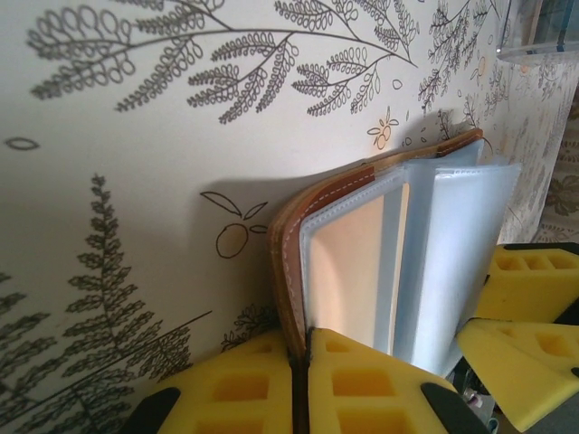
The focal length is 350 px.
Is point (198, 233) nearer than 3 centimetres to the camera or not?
nope

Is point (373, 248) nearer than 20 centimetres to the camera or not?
yep

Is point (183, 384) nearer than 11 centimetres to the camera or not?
yep

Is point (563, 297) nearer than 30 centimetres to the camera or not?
yep

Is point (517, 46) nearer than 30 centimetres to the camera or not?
yep

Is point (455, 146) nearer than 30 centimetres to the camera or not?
yep

